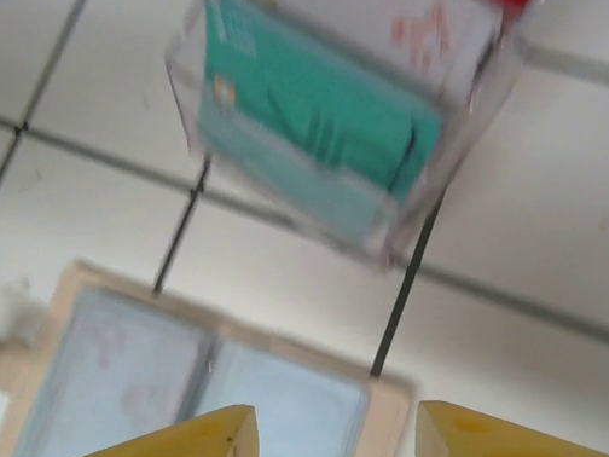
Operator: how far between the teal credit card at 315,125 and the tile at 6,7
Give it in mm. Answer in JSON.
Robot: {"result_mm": 196}
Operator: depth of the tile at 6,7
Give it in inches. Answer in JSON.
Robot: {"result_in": 9.6}
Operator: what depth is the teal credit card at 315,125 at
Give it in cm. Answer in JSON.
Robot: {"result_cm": 16.6}
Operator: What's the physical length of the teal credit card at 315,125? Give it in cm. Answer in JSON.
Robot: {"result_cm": 9.0}
